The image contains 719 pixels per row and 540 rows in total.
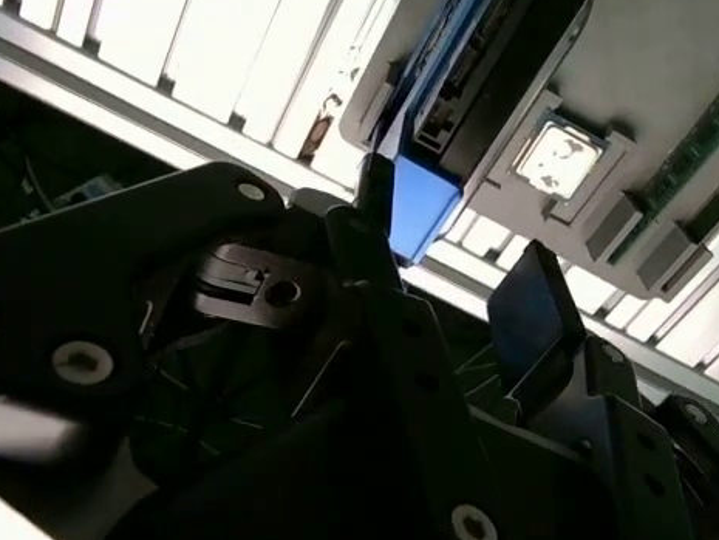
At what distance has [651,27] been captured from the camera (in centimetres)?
27.5

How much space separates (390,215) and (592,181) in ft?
0.686

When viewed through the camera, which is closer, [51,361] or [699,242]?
[51,361]

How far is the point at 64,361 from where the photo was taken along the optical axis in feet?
0.221

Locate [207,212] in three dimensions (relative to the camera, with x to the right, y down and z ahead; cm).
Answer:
(-2.4, -0.9, 9.9)

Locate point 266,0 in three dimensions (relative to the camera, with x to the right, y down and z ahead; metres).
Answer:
(-0.044, -0.129, 0.296)

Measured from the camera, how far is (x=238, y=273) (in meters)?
0.102

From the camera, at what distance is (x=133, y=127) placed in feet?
1.093

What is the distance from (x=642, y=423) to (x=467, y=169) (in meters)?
0.090

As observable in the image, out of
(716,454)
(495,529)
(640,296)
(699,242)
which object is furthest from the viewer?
(640,296)

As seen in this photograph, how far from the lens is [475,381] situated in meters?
1.484

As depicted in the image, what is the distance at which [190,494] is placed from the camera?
0.213 feet

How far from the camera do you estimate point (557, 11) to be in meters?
0.142

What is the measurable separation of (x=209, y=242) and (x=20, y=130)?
4.436 feet

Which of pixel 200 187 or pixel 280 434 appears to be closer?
pixel 280 434

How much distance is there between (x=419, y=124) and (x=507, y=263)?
206 millimetres

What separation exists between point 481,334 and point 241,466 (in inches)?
54.00

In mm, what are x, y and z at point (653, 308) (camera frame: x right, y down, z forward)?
(178, 23, 358)

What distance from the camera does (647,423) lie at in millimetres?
93

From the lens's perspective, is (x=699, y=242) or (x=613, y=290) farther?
(x=613, y=290)

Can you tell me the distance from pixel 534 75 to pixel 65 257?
0.118 meters

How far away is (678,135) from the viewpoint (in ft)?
0.977

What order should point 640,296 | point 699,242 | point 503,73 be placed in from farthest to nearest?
point 640,296, point 699,242, point 503,73
